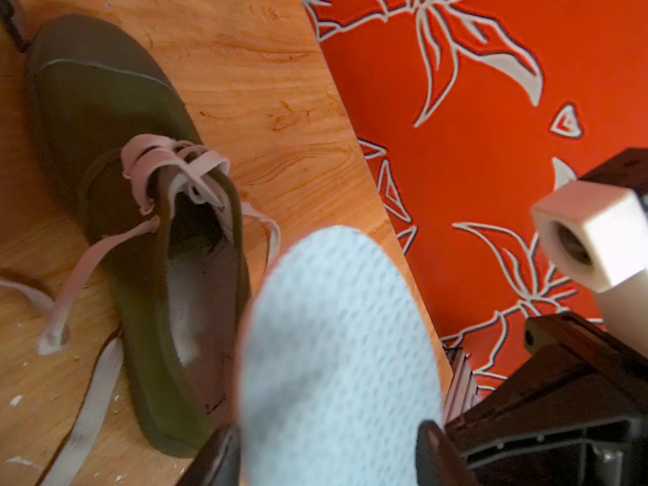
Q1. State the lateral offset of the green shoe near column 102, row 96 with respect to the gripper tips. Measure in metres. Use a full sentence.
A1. For the fingers to line up with the green shoe near column 102, row 96, the hand should shift 0.131 metres left.

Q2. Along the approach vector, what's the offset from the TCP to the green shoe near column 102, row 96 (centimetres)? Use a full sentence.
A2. Counting only the direction the gripper points, the green shoe near column 102, row 96 is ahead of the jaw tips by 16.4 centimetres.

